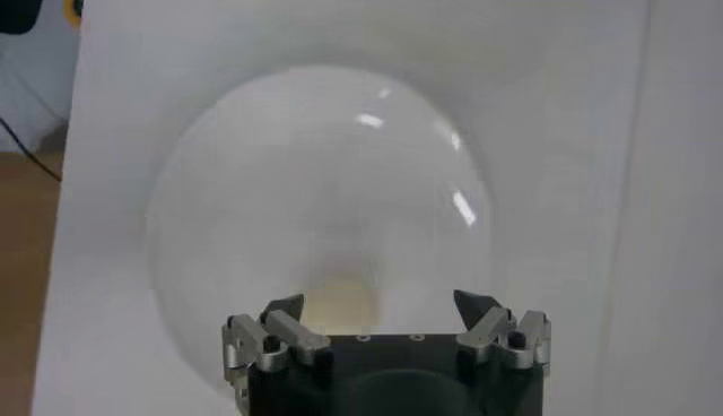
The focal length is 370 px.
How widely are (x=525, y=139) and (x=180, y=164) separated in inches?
13.93

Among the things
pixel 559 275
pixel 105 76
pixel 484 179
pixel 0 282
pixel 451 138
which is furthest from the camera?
pixel 0 282

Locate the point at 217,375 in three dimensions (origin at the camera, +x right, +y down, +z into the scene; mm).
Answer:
(-122, 134, 308)

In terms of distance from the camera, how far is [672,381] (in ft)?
1.673

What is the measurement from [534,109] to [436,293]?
0.775 feet

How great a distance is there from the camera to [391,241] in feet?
1.204

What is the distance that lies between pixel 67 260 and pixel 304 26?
277 mm

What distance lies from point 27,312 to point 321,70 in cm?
109.8

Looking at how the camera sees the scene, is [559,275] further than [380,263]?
Yes

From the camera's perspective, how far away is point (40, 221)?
0.937m

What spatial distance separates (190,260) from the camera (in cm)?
30.6

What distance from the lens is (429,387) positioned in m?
0.131

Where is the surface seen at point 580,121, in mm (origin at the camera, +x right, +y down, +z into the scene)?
(257, -111, 441)

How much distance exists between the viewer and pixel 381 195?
36.1 cm

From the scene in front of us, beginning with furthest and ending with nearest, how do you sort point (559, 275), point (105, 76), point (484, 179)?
point (559, 275)
point (484, 179)
point (105, 76)

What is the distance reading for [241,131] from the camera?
31.0cm

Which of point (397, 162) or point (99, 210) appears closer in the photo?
point (99, 210)

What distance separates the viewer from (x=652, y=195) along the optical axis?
48.2cm

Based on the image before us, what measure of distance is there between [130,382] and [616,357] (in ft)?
1.793

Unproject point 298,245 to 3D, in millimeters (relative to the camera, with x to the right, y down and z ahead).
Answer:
(-60, 28, 339)

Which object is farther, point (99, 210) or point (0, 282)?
point (0, 282)

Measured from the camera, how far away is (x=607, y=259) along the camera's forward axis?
464mm

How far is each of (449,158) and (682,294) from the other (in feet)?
1.369
